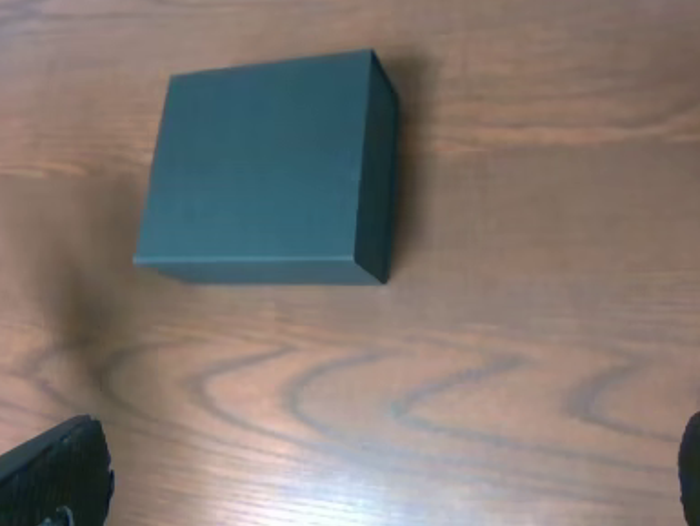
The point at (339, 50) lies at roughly 59.9 centimetres from the camera.
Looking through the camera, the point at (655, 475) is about 39.8 centimetres away.
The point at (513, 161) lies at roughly 49.8 centimetres from the camera.
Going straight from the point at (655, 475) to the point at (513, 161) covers 26.5 centimetres.
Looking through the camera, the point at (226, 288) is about 56.7 centimetres away.
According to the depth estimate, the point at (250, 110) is 50.7 centimetres from the camera.
